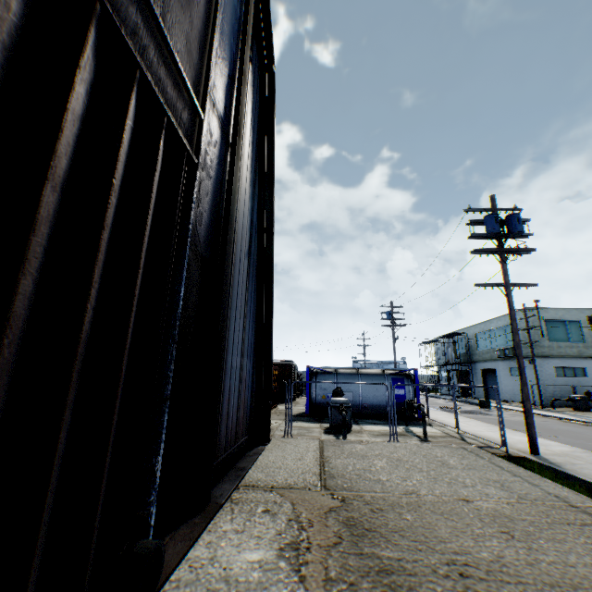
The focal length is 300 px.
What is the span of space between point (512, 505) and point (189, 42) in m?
7.89

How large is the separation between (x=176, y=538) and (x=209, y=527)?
1.56 ft

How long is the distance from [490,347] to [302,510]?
42.1 m

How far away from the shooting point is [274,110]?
9.10 meters

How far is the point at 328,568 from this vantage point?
2957 mm

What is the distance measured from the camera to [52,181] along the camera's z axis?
1.74 metres

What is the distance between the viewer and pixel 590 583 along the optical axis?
284cm

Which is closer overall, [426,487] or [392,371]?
[426,487]

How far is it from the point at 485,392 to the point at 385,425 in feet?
106

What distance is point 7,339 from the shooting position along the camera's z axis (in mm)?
1492

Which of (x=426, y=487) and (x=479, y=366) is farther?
(x=479, y=366)

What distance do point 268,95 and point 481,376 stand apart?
4397 cm

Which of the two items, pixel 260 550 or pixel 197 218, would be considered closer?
pixel 260 550

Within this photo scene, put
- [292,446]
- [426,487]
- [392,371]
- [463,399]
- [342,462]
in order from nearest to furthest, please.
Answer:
[426,487] < [342,462] < [292,446] < [392,371] < [463,399]

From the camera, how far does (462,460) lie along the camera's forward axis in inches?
280

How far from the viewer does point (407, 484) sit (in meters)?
5.38

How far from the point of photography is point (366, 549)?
329cm

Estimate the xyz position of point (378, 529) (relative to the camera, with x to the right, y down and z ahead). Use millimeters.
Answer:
(1047, 2953, 3742)

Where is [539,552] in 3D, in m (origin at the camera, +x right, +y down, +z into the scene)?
(2.74, 2.88, 3.33)

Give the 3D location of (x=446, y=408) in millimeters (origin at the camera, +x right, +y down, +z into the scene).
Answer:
(13774, 10299, 27125)

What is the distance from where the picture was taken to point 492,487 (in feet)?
17.4

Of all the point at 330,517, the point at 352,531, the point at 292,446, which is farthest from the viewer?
the point at 292,446

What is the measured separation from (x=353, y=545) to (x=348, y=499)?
1.30 metres
